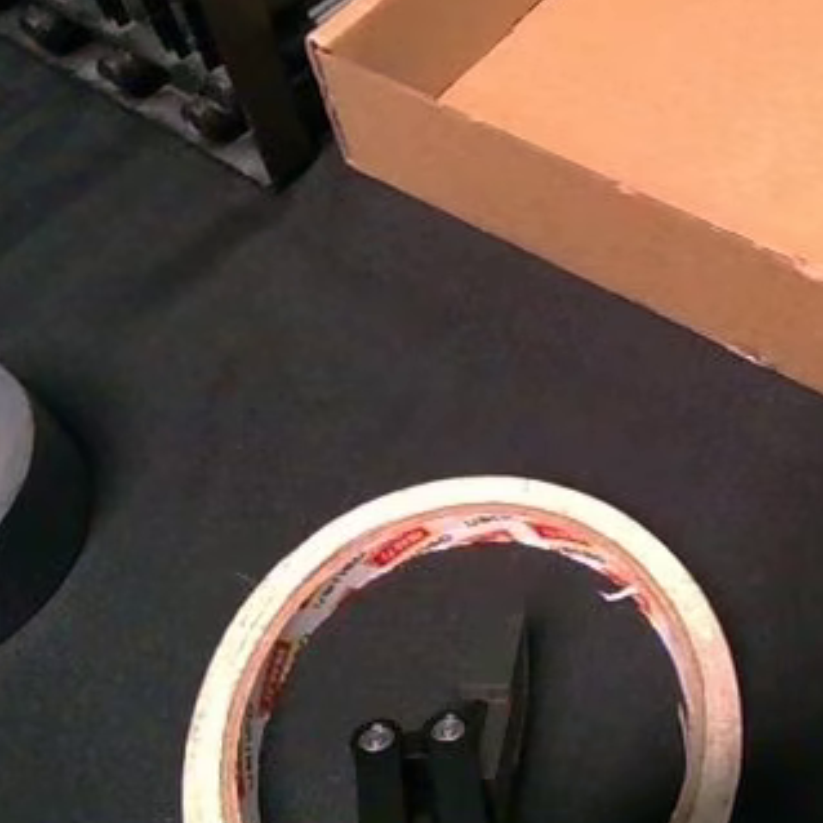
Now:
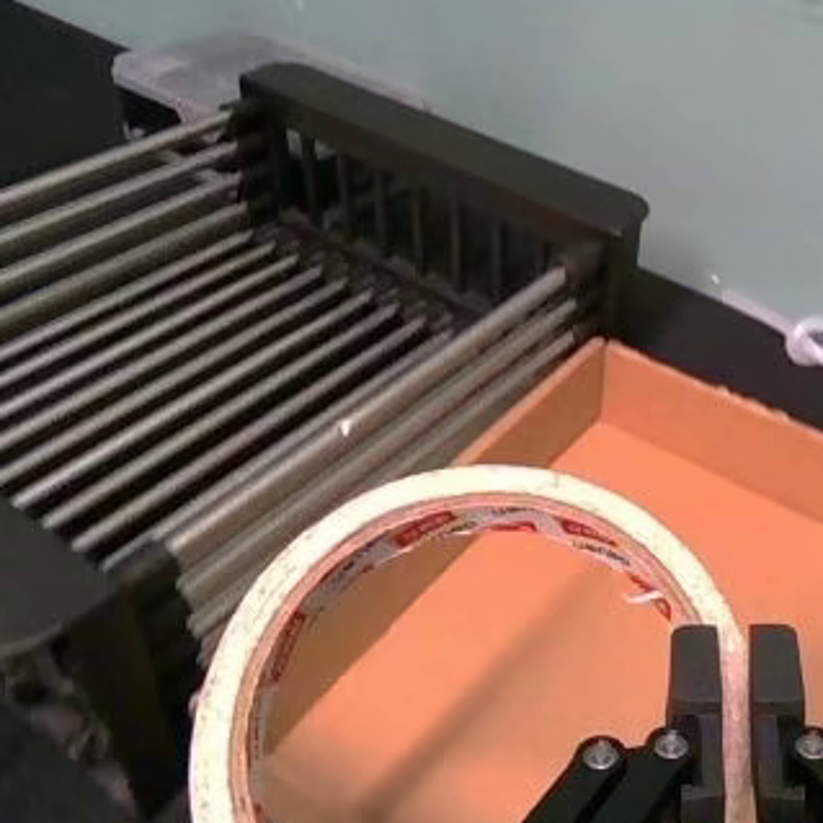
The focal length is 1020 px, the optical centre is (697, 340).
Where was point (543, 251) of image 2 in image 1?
out of view
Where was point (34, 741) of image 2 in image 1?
[151, 131]
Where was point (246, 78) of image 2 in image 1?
out of view
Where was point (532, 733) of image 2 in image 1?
[687, 116]
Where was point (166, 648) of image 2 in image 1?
out of view
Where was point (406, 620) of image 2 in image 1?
[531, 22]
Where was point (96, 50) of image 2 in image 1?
out of view
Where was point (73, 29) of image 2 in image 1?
out of view
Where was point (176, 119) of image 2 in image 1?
out of view
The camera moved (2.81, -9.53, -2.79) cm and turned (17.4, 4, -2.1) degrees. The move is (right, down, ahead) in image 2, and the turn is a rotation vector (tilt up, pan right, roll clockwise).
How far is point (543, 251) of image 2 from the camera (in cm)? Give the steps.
In image 1: out of view, so can't triangulate
Depth ≈ 41.3 cm
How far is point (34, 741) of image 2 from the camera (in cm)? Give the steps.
In image 1: (151, 131)
Lens distortion: too large to triangulate
Depth ≈ 28.9 cm
